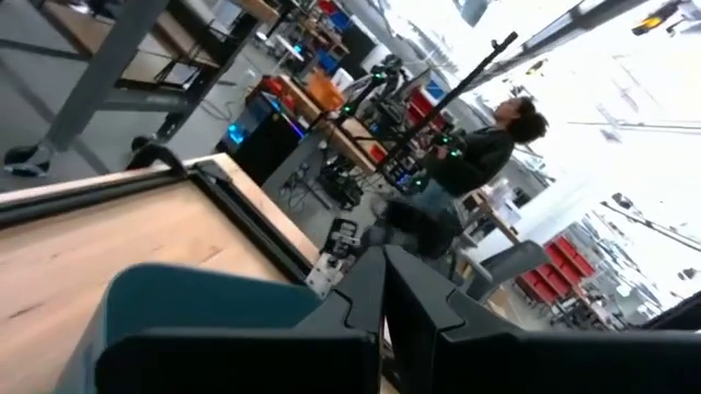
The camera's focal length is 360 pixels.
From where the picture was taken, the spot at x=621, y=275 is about 4.61 meters away.
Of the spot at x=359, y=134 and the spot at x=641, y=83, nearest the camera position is the spot at x=359, y=134.
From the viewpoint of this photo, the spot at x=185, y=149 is 2.34 meters away.
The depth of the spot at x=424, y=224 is 0.54 meters.
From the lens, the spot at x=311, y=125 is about 2.24 meters away.
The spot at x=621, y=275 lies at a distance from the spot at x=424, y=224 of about 5.41 meters.
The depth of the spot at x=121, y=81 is 1.40 meters.
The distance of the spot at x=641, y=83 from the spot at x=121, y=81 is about 4.95 meters.
